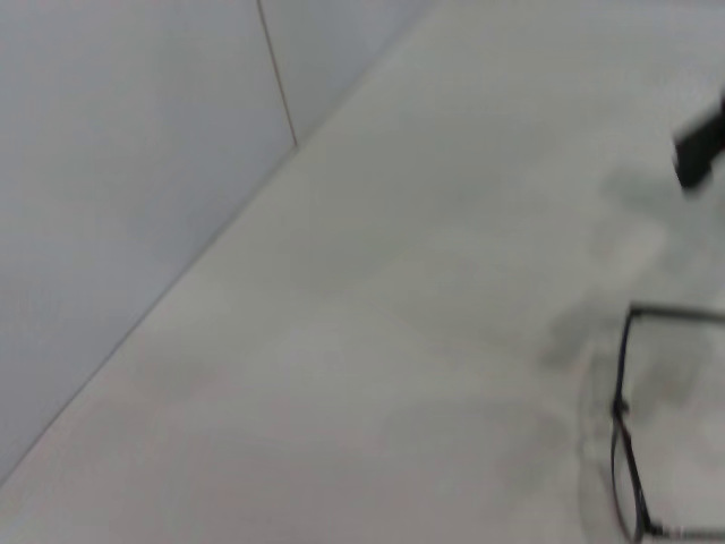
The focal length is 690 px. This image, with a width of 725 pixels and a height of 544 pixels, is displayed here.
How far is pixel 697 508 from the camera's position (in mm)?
369

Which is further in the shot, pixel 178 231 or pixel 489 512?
pixel 178 231

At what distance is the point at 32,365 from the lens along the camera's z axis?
0.46m

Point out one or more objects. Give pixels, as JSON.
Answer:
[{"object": "glasses", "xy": [620, 431]}]

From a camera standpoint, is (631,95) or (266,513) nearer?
(266,513)

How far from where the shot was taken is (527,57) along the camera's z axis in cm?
71.9

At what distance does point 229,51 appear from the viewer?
1.728ft

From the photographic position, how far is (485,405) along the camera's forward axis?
1.430 feet

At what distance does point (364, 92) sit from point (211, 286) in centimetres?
27.8

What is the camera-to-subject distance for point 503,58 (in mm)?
726

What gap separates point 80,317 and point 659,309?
39.1cm

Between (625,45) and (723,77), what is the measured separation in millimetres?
107

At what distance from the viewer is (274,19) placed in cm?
56.1

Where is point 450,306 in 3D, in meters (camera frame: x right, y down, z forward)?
(0.069, 0.023, 0.498)

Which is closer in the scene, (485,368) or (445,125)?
(485,368)

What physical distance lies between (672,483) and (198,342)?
0.33 metres

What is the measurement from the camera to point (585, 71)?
678 millimetres

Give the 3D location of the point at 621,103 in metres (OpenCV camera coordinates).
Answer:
(0.242, -0.156, 0.633)
